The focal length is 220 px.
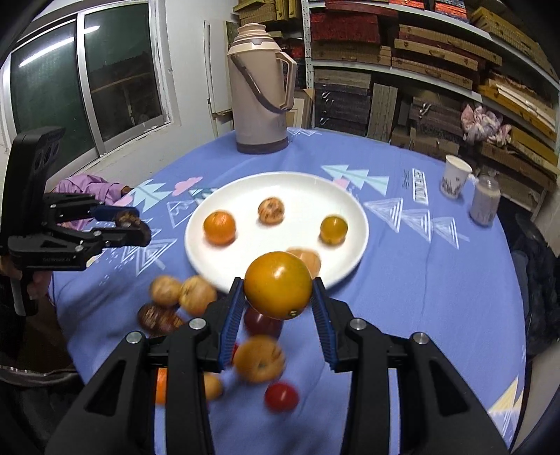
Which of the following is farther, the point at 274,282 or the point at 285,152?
the point at 285,152

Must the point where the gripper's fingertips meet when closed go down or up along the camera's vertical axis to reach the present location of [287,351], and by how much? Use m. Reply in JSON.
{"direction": "down", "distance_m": 0.085}

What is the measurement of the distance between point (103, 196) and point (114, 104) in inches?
30.00

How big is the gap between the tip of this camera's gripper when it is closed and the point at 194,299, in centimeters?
12.1

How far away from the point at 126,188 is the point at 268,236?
0.729m

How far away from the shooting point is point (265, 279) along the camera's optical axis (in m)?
0.106

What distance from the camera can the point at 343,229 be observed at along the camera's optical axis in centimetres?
26.9

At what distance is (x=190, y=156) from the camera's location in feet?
1.927

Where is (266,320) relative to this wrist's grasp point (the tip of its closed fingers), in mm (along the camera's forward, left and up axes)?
(59, 11, -47)

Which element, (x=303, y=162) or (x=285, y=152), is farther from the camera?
(x=285, y=152)

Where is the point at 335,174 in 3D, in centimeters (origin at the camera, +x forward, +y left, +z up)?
(45.4, -13.1, 12.4)

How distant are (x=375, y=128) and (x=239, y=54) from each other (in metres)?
1.138

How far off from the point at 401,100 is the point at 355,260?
1.478 metres

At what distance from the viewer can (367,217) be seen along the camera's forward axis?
13.37 inches

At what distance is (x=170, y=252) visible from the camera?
0.306 meters

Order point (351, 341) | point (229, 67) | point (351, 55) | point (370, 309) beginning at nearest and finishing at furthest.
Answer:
point (351, 341), point (370, 309), point (229, 67), point (351, 55)

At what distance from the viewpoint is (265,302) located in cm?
10.3

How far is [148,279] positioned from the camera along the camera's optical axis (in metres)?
0.266

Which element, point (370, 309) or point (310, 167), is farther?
point (310, 167)

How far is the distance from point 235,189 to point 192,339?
330mm

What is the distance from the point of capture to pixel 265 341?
0.560ft

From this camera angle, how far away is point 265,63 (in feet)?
1.364

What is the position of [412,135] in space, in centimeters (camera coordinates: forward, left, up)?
(106.4, -85.5, 60.1)

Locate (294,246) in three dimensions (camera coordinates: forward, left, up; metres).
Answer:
(0.292, -0.024, -0.021)

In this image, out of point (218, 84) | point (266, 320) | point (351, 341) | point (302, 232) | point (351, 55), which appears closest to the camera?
point (351, 341)

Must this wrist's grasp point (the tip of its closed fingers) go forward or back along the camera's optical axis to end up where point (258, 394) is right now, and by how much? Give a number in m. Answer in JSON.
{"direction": "forward", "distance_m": 0.029}

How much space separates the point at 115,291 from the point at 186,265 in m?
0.128
